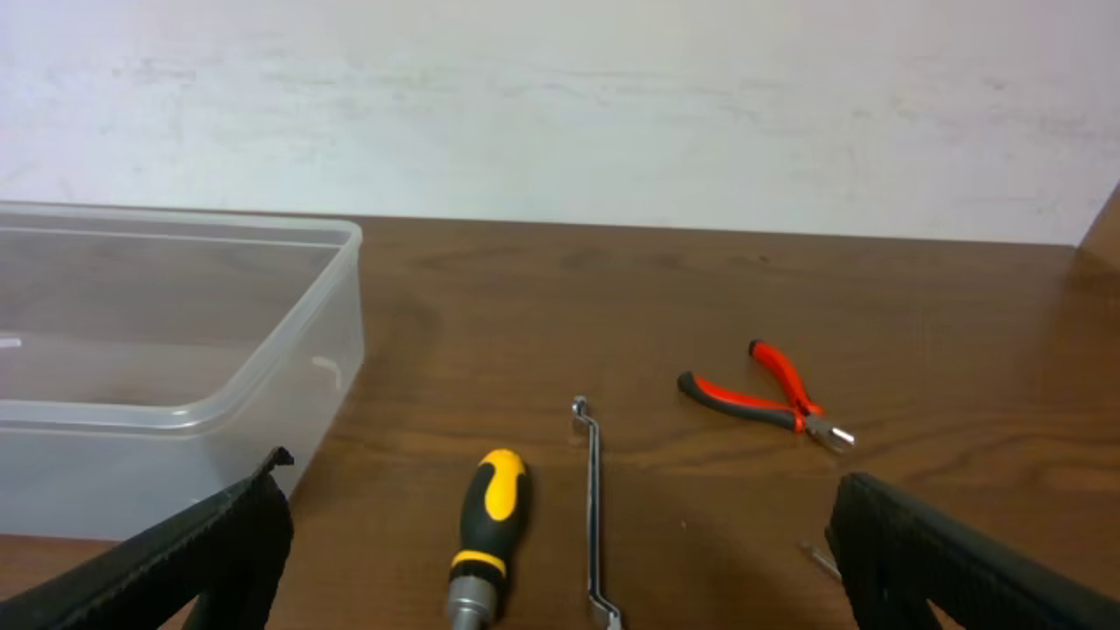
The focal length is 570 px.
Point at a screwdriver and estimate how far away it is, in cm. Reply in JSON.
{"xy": [496, 506], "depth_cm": 26.1}
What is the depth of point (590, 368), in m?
0.398
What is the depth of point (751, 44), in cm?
50.7
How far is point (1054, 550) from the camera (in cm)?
28.2
